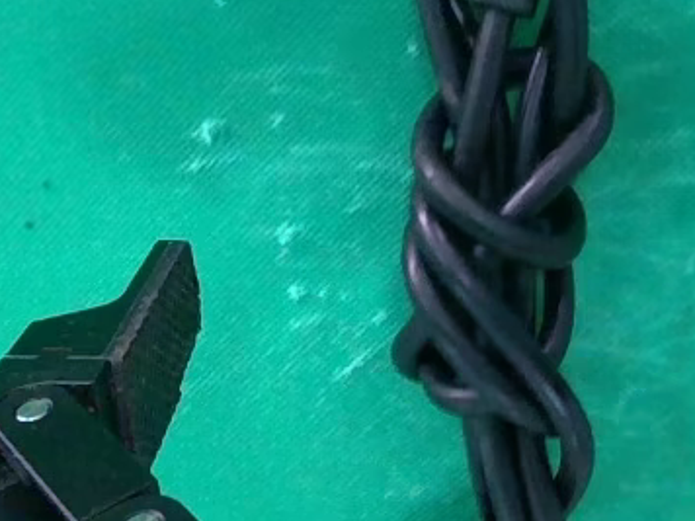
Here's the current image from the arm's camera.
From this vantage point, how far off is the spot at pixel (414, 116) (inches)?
7.5

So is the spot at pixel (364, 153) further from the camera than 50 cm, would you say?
no

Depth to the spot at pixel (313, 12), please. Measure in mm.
188

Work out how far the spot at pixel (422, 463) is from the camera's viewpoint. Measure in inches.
8.6

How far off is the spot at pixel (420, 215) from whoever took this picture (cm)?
16.7

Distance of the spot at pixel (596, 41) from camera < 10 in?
yes

